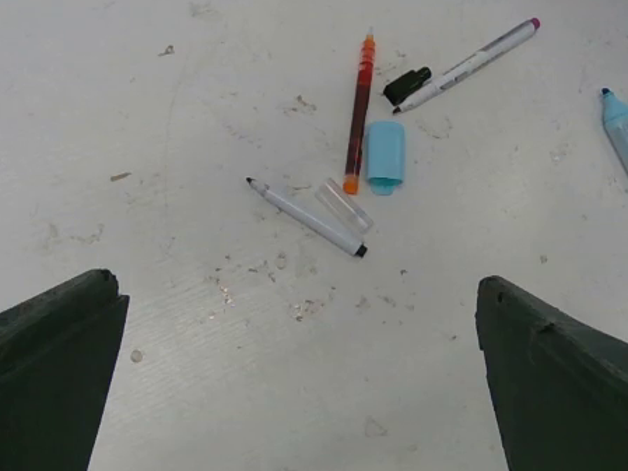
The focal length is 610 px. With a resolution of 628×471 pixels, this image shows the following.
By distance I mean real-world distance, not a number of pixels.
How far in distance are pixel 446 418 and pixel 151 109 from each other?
0.264m

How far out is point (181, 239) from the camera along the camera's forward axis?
1.207 feet

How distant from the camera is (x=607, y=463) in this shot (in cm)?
8.1

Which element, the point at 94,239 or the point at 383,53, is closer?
the point at 94,239

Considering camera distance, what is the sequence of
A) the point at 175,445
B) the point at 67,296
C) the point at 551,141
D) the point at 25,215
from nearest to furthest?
the point at 67,296
the point at 175,445
the point at 25,215
the point at 551,141

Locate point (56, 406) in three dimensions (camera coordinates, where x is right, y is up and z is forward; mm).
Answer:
(-48, -32, 114)

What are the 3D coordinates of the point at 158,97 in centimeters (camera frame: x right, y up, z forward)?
(-10.1, 9.0, 39.0)

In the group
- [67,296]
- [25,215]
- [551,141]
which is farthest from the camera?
[551,141]

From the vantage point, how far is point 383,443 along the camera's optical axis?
0.351 metres

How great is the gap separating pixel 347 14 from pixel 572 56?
0.550 feet

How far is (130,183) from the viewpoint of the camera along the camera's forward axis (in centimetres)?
37.3

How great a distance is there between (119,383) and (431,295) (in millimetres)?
191

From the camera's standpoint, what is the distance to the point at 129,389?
343 mm

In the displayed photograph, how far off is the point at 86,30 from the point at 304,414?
0.930 feet

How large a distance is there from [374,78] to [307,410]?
8.69 inches

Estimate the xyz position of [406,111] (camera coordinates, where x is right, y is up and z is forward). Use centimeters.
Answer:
(6.2, 8.4, 40.7)

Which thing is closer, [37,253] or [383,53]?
[37,253]

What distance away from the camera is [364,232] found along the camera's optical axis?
38.2cm

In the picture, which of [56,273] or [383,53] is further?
[383,53]

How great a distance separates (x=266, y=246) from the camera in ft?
1.223

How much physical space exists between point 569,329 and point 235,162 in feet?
0.987

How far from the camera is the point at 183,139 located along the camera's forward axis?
385 millimetres

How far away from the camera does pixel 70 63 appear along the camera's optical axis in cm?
38.9
